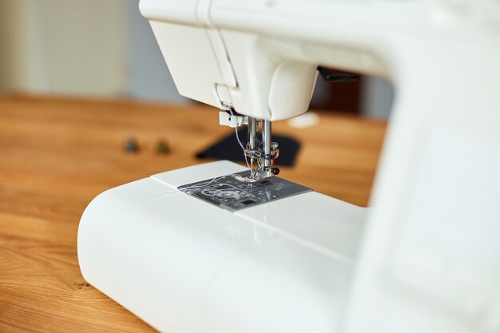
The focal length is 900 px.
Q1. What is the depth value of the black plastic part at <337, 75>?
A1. 76.6 cm

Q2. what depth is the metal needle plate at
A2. 79.1 cm

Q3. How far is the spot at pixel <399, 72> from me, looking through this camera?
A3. 58.7 cm

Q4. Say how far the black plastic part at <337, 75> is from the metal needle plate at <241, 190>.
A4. 13.1 cm

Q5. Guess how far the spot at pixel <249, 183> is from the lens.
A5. 80.7 cm

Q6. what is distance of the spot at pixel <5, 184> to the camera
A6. 102.6 cm

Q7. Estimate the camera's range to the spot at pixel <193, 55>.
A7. 76.7 cm

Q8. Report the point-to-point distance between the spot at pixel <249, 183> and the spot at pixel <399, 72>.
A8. 25.3 cm

